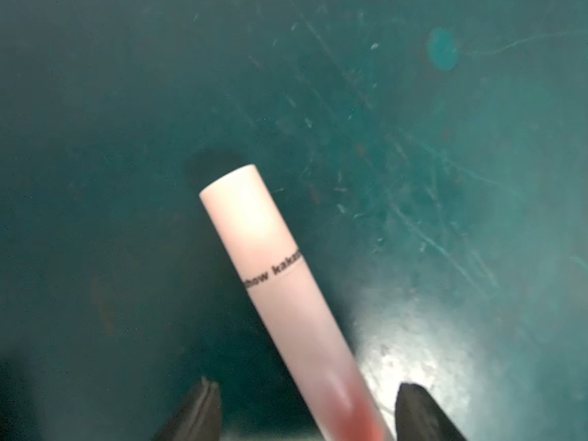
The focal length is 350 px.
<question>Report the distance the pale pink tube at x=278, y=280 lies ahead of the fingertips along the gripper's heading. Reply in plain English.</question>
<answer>The approach depth from the fingertips to the pale pink tube at x=278, y=280 is about 0.018 m.</answer>
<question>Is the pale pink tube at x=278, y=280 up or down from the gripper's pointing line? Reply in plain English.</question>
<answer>For pointing at the pale pink tube at x=278, y=280, the required vertical shift in the gripper's frame is up.</answer>
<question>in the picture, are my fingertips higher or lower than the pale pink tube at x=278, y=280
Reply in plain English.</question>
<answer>The fingertips are lower in the picture.</answer>
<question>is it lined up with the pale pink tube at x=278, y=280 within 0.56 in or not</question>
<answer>no</answer>
